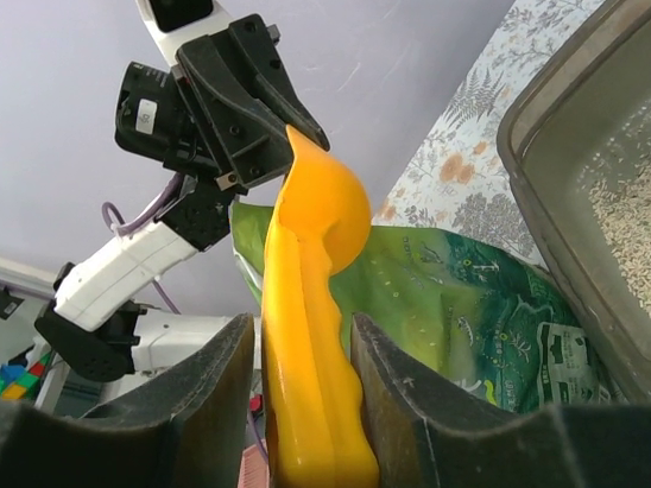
Depth of the spot at pixel (317, 343) from the viewer in cm? A rough figure will do. Digits only.
12
Give the range difference of the spot at pixel (637, 248) relative to the spot at pixel (324, 469). (Unit: cm) A rough figure will do. Digits only.
31
Using depth, how far is the spot at pixel (231, 456) from the spot at pixel (404, 285) in cm? A rough figure will do. Digits only.
25
What's the length of the vector from the spot at pixel (158, 97) to the spot at pixel (324, 469) in cm? A rough figure will do. Digits only.
35
